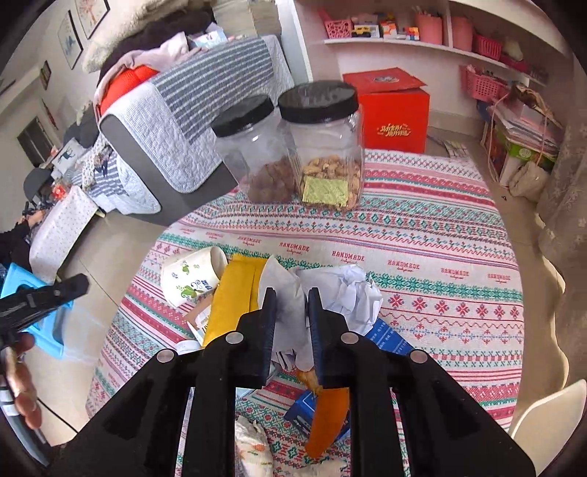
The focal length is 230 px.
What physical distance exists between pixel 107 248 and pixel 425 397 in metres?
1.398

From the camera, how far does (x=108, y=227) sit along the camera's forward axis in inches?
42.06

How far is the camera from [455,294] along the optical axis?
21.0 cm

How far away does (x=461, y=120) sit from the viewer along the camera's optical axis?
742mm

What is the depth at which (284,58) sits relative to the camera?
762 mm

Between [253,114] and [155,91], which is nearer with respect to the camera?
[253,114]

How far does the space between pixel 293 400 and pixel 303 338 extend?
127 millimetres

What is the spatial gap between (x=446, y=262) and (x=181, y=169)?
56.8 centimetres

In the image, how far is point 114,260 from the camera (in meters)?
0.856

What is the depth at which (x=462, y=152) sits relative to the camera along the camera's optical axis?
711 millimetres

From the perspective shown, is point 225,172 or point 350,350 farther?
point 225,172

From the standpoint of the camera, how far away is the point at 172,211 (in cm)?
61.2

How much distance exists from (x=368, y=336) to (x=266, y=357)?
5.41 inches

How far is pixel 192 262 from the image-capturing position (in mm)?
261

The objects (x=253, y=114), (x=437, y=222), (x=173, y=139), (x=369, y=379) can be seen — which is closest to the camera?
(x=369, y=379)

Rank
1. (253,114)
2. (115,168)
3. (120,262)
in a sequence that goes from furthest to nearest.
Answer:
1. (120,262)
2. (115,168)
3. (253,114)

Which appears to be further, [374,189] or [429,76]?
[429,76]

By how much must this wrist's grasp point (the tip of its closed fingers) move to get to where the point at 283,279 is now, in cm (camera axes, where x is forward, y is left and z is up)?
(0.7, 0.8, 1.3)

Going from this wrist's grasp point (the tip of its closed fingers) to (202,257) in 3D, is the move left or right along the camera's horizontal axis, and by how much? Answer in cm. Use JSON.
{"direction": "left", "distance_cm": 11.2}

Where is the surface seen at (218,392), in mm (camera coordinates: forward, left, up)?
(50, 21, -43)

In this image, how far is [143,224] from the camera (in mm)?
919

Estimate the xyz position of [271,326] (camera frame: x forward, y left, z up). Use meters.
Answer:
(0.090, 0.009, -0.036)

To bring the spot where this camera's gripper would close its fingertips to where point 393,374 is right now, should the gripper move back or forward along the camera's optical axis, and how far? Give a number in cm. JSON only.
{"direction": "back", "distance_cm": 6.5}

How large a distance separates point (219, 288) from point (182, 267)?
0.062 m

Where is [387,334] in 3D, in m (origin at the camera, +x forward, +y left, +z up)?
(0.176, -0.083, -0.083)

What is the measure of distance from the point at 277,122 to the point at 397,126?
54.8 cm

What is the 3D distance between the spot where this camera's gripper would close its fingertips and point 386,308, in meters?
0.145
